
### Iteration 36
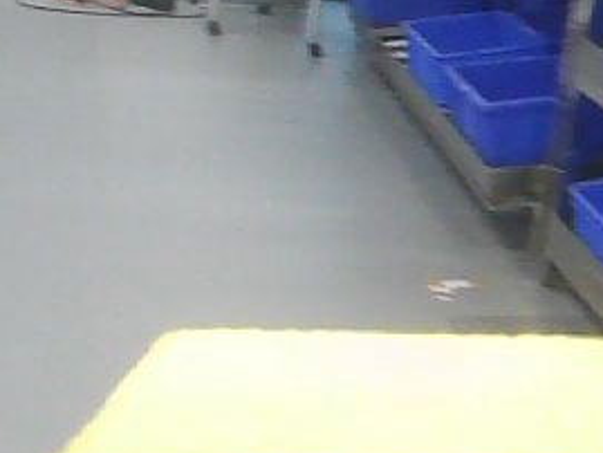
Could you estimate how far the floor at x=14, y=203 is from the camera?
About 8.4 feet.

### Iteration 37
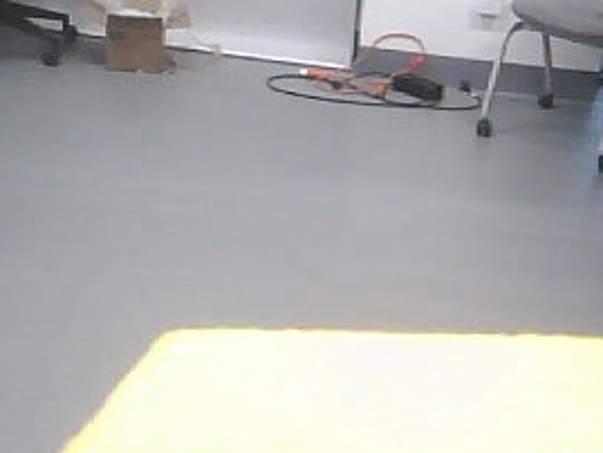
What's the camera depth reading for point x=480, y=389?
About 0.3 feet.
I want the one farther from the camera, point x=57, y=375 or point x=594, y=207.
Point x=594, y=207.
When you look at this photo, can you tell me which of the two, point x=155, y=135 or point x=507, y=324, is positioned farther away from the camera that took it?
Point x=155, y=135.
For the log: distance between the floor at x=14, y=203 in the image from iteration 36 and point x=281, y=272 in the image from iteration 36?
About 2.1 feet.
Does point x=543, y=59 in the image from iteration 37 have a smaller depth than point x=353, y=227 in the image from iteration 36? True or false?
False.
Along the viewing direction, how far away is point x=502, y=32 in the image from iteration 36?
About 9.9 feet.
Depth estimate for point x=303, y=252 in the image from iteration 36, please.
About 8.1 feet.
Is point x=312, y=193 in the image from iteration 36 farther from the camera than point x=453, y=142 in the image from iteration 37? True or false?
False.
